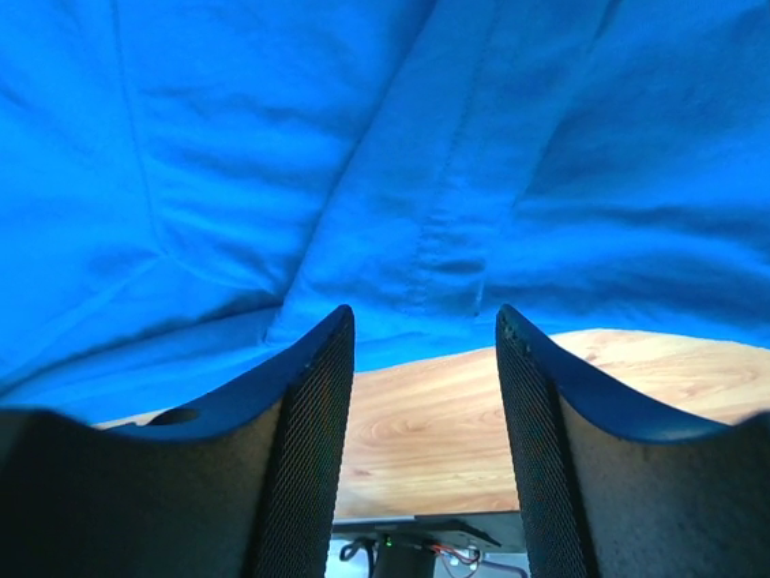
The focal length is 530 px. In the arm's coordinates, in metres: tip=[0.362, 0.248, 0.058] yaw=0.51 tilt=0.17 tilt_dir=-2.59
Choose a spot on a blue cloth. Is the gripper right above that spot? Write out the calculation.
Blue cloth: at (423, 124)
Spot straight below the gripper: (439, 260)
Offset right in the image ≈ -0.005 m
Offset up in the image ≈ 0.048 m
Image right, in the arm's axes = (cos(yaw), sin(yaw)) = (cos(0.51), sin(0.51)) = (0.873, 0.488)
Image up, in the arm's axes = (-sin(yaw), cos(yaw)) = (-0.488, 0.873)
Move = offset right · image right + offset up · image up = -0.005 · (0.873, 0.488) + 0.048 · (-0.488, 0.873) = (-0.028, 0.039) m
New position = tip + move = (0.362, 0.248) + (-0.028, 0.039) = (0.334, 0.287) m
Length of the move = √((-0.028)² + 0.039²) = 0.048 m
Lined up (within 0.02 m)? 0.048 ≥ 0.02, so no
